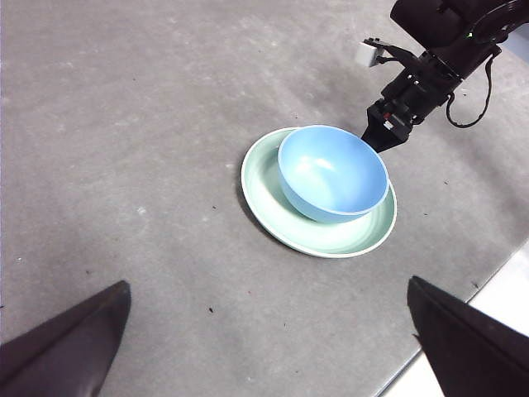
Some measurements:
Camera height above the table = 36.4cm.
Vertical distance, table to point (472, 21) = 22.0cm.
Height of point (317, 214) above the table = 4.0cm.
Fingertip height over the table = 25.1cm.
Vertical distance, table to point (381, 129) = 7.0cm.
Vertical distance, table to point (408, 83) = 13.4cm.
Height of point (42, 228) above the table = 0.0cm.
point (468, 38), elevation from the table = 20.6cm.
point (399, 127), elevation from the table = 8.9cm.
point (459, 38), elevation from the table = 20.1cm.
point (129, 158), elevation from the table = 0.0cm.
